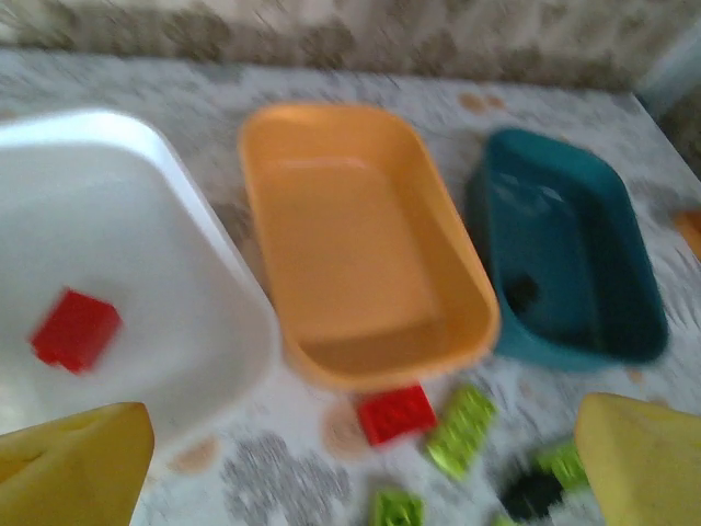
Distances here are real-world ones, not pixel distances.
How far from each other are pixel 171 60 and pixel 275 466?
418 millimetres

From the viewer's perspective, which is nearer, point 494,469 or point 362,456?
point 362,456

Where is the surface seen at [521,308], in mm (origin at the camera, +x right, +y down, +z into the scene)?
(149, 40, 379)

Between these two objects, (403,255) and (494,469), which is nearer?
(494,469)

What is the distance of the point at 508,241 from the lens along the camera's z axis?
0.441 m

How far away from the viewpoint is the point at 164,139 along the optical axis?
30.5 centimetres

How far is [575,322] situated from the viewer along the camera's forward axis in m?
0.412

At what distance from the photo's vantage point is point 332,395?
1.040 feet

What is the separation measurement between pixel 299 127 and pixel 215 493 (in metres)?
0.291

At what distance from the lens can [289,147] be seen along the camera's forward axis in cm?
39.0

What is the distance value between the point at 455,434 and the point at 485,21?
1.565 ft

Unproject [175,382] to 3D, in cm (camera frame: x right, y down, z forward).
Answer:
(-12.1, 8.1, 28.9)

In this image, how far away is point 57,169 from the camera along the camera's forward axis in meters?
0.318

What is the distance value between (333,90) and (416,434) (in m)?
0.374

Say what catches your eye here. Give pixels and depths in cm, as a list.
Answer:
- red brick (75, 329): 25.9 cm
- white tub (133, 220): 33.5 cm
- black brick (521, 293): 37.1 cm

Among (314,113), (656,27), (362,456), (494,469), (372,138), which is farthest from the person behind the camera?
(656,27)

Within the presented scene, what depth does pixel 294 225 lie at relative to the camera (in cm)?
37.6

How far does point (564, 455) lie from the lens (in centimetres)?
33.2
